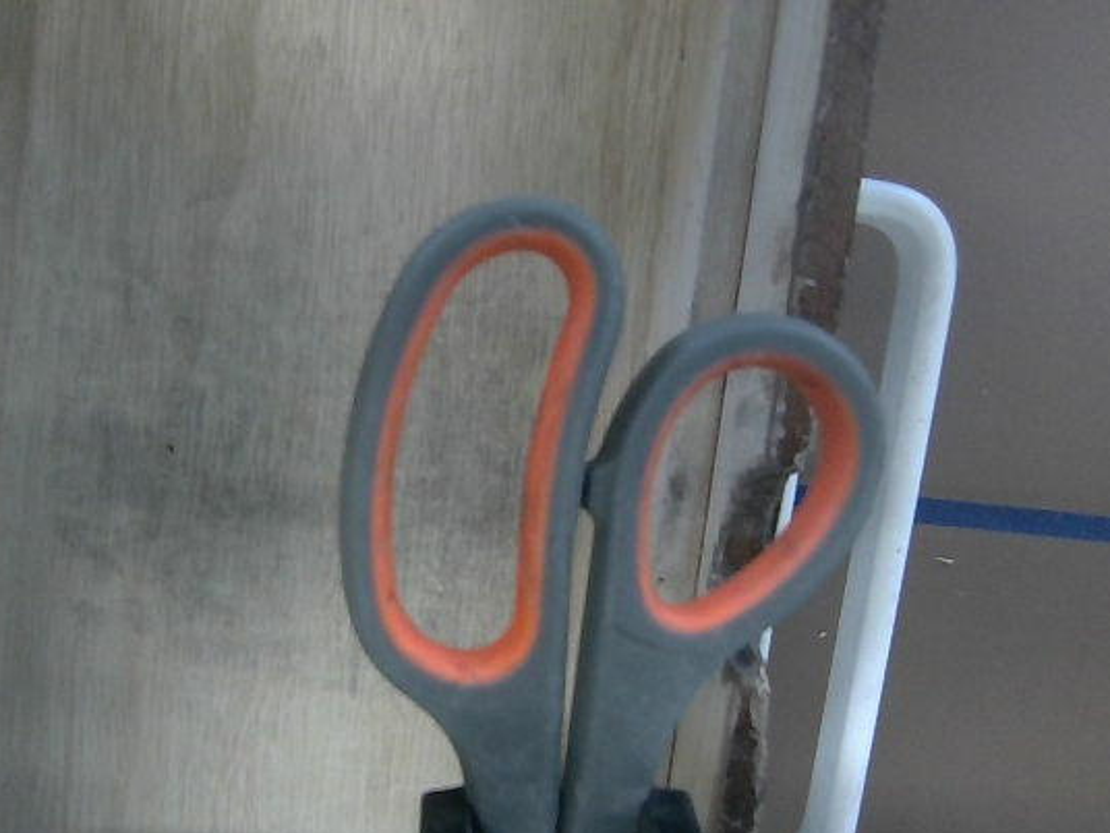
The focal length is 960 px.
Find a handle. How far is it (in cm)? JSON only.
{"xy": [493, 695], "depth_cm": 14.6}
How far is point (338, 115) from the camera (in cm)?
23.0
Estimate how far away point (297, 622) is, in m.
0.247
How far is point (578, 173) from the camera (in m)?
0.235
